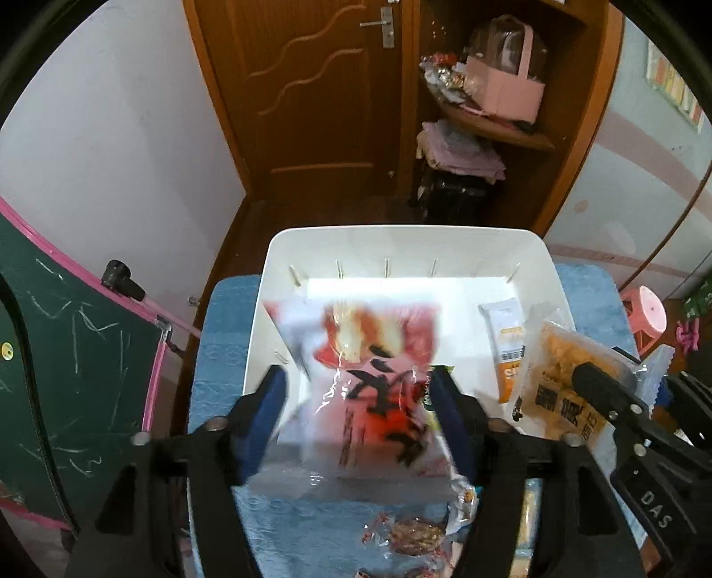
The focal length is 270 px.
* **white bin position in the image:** [543, 267]
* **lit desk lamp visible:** nope
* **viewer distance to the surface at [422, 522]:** 19.2 centimetres
